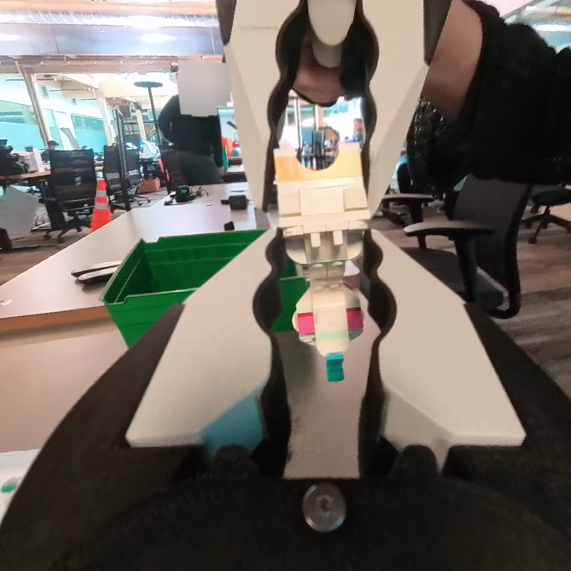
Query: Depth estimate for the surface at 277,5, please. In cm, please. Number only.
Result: 13.4
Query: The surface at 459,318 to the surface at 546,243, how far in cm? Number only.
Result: 369.0
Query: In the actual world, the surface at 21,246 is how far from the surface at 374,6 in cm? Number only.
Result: 501.1
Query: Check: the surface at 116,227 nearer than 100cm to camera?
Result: Nope.
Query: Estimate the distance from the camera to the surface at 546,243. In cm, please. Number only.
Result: 292.0
